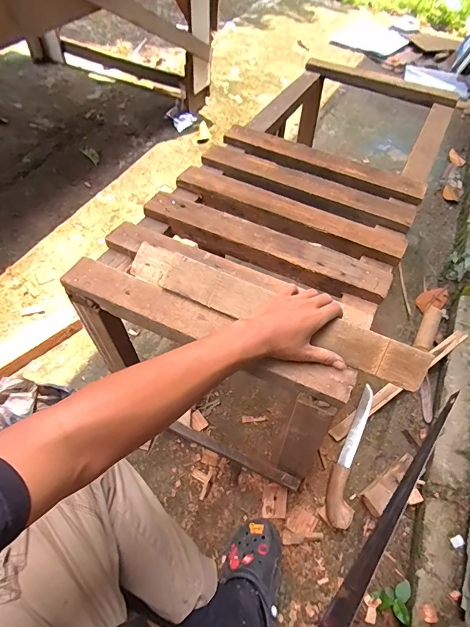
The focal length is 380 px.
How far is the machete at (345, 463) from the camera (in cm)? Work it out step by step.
Edges: (366, 384), (338, 529)
Actual size ≈ 34.5 cm
Size in the image = √((366 − 338)² + (529 − 384)²) = 148 px
Depth = focal length × actual size / size in the image = 380 × 34.5 / 148 = 88.6 cm
